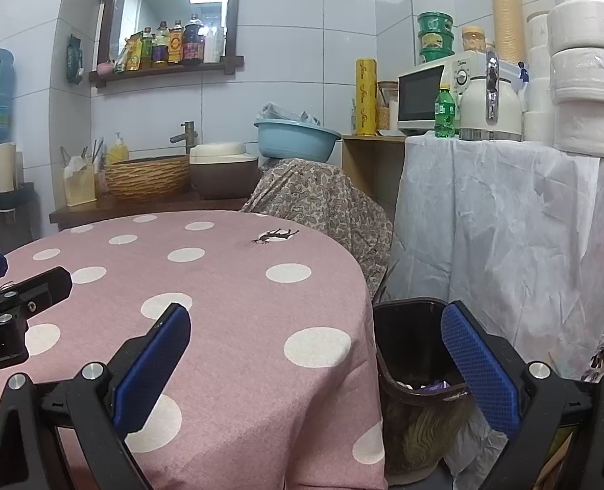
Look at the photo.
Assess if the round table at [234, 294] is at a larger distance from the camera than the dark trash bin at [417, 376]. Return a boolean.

False

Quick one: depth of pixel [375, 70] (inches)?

48.1 inches

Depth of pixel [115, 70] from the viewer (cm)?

109.1 centimetres

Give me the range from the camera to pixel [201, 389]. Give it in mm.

249 millimetres

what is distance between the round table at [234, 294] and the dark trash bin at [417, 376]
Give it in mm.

585 millimetres

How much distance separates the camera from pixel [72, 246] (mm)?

572 millimetres

